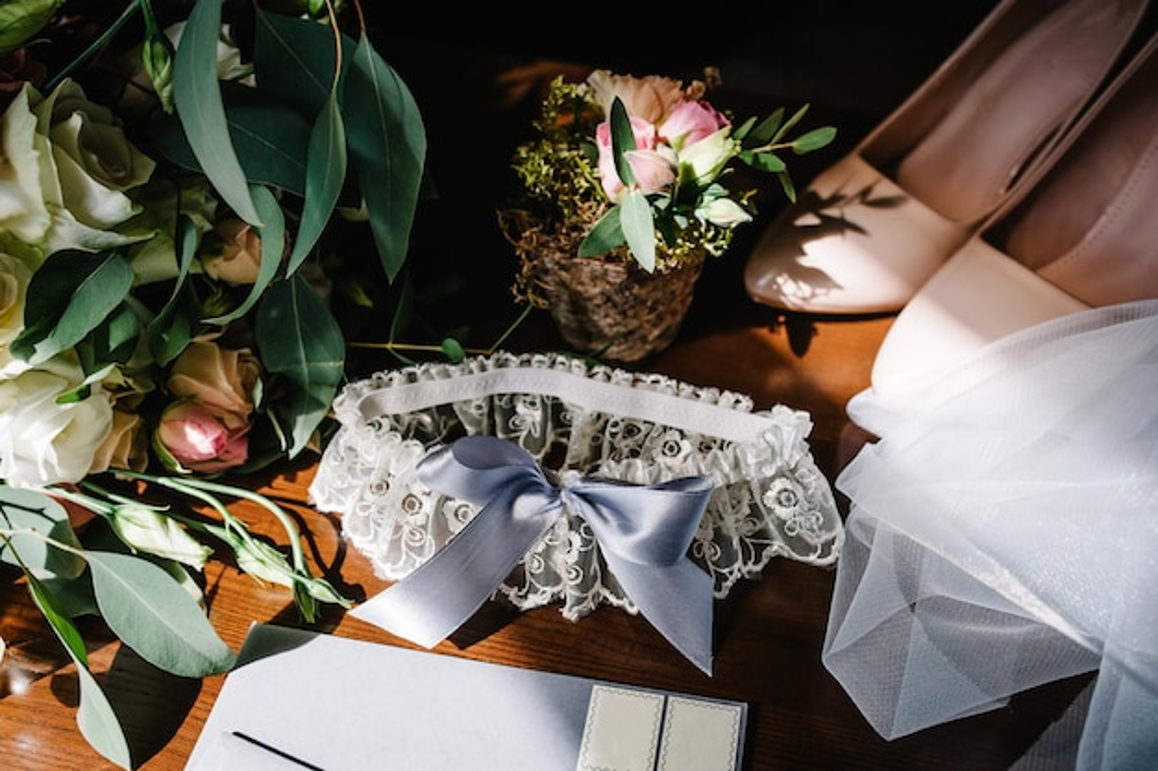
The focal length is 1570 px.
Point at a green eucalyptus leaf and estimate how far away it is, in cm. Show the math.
Position in the image: (385, 150)
Opposite edges: (363, 36), (393, 280)
Size in the image = √((393 − 363)² + (280 − 36)²) = 246 px
Physical size ≈ 7.6 cm
Depth = focal length × physical size ÷ size in the image = 1570 × 7.6 ÷ 246 = 48.5 cm
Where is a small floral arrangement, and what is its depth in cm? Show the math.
Position in the image: (640, 171)
Opposite edges: (500, 211), (833, 130)
Size in the image = √((833 − 500)² + (211 − 130)²) = 343 px
Physical size ≈ 11.6 cm
Depth = focal length × physical size ÷ size in the image = 1570 × 11.6 ÷ 343 = 53.1 cm
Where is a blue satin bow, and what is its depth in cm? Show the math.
Position in the image: (526, 514)
Opposite edges: (363, 603), (707, 574)
Size in the image = √((707 − 363)² + (603 − 574)²) = 345 px
Physical size ≈ 11.8 cm
Depth = focal length × physical size ÷ size in the image = 1570 × 11.8 ÷ 345 = 53.7 cm
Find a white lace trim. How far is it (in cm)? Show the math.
Position in the image: (583, 446)
Opposite edges: (328, 450), (831, 490)
Size in the image = √((831 − 328)² + (490 − 450)²) = 505 px
Physical size ≈ 17.9 cm
Depth = focal length × physical size ÷ size in the image = 1570 × 17.9 ÷ 505 = 55.6 cm
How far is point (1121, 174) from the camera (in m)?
0.63
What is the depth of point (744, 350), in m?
0.62
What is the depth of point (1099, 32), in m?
0.62
